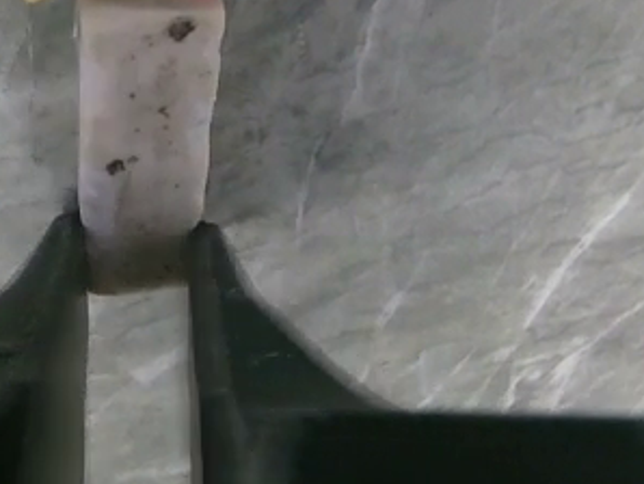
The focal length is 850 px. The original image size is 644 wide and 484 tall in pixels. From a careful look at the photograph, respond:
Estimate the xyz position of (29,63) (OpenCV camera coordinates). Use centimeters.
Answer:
(-4.4, -2.7, 12.2)

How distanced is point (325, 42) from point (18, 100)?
50 mm

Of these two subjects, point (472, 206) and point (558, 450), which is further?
point (472, 206)

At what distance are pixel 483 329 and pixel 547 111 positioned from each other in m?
0.060

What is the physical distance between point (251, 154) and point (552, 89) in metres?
0.056

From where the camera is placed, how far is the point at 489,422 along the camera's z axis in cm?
3.7

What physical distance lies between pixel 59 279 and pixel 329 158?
61 millimetres

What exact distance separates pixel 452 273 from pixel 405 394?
0.040 m

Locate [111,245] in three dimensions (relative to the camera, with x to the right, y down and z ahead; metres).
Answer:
(-0.032, 0.001, 0.126)

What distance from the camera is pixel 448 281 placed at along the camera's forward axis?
0.188 meters

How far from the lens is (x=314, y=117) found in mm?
146

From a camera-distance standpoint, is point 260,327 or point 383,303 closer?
point 260,327

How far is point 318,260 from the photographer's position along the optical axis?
172 millimetres

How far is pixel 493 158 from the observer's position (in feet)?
0.545

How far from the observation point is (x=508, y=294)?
7.78 inches

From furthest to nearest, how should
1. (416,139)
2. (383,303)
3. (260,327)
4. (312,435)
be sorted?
(383,303)
(416,139)
(260,327)
(312,435)

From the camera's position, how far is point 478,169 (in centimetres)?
16.7

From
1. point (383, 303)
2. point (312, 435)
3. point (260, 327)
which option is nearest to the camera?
point (312, 435)

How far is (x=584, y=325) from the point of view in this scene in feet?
0.702

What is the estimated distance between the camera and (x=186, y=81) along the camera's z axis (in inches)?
4.79

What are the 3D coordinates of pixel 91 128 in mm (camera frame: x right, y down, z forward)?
(-35, -17, 123)

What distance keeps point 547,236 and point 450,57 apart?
0.056 metres

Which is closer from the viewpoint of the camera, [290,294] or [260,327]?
[260,327]
